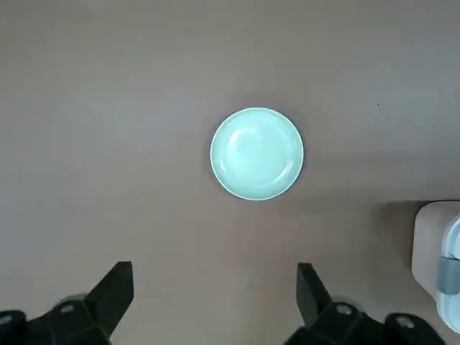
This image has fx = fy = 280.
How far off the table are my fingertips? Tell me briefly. To bring its tips level with the table, the hand must descend 47.8 cm.
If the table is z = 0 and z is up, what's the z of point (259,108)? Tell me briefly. Point (259,108) is 2.2 cm above the table.
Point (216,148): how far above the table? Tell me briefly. Measured up from the table, point (216,148) is at 1.6 cm.
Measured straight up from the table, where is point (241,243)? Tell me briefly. Measured up from the table, point (241,243) is at 0.0 cm.
